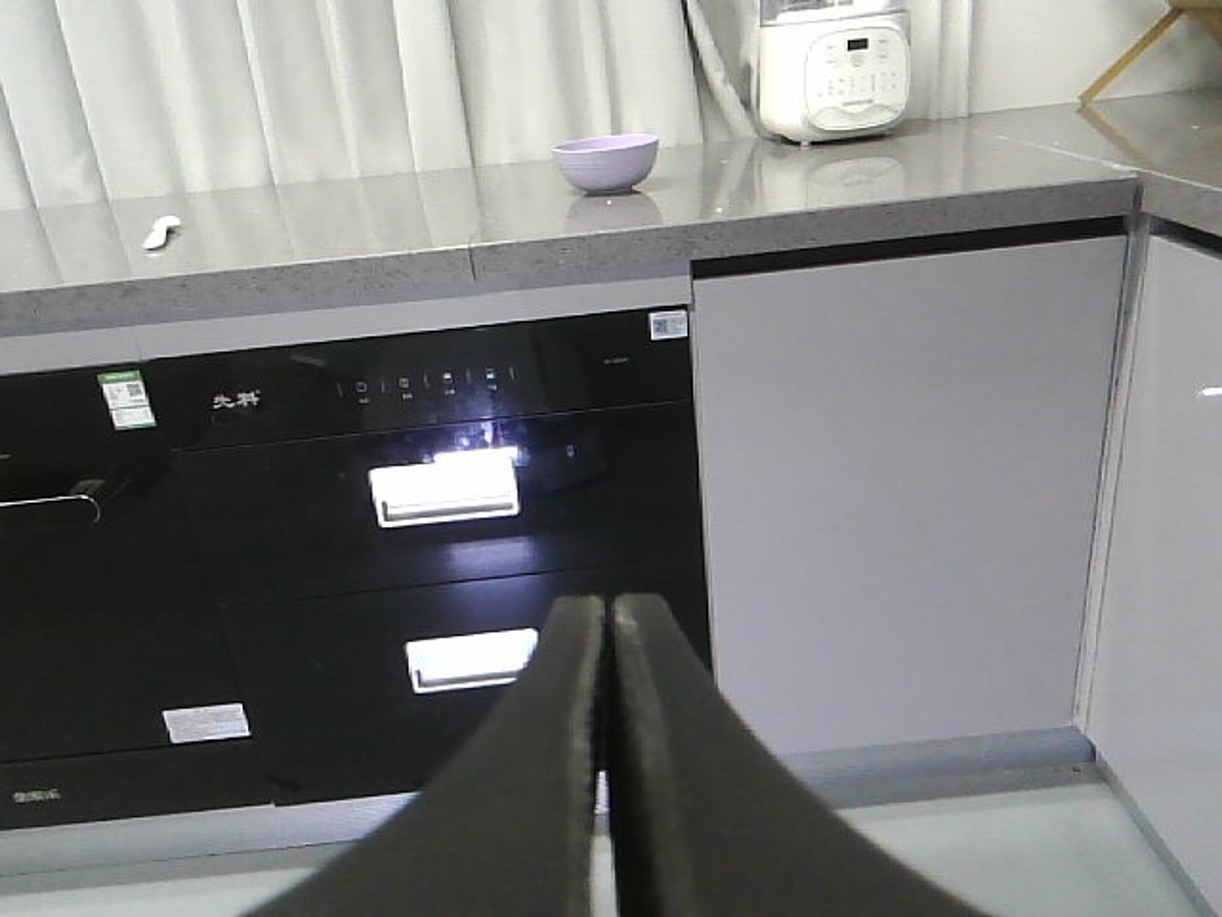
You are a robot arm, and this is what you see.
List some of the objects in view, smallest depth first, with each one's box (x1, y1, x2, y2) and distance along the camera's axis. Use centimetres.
1. white cabinet: [1086, 239, 1222, 909], 106.1 cm
2. white plastic object: [369, 447, 519, 527], 111.5 cm
3. white cabinet: [693, 239, 1125, 755], 112.3 cm
4. purple bowl: [552, 134, 659, 195], 112.9 cm
5. black oven: [145, 309, 710, 804], 113.6 cm
6. black oven: [0, 365, 265, 829], 118.2 cm
7. white plastic object: [405, 629, 538, 693], 121.6 cm
8. white rice cooker: [756, 0, 911, 143], 131.7 cm
9. white curtain: [0, 0, 758, 210], 150.3 cm
10. white curtain: [915, 0, 974, 118], 151.8 cm

